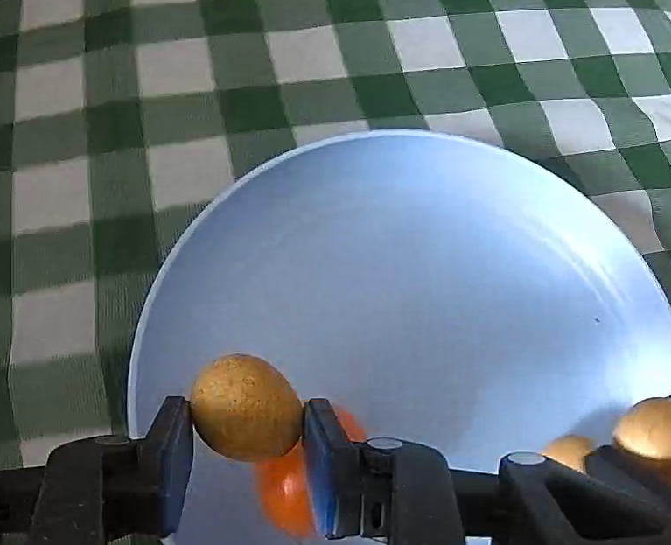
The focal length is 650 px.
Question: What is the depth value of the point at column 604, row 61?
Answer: ~0.32 meters

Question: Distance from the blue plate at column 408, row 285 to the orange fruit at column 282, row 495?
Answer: ~0.09 meters

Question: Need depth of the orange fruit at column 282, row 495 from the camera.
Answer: ~0.18 meters

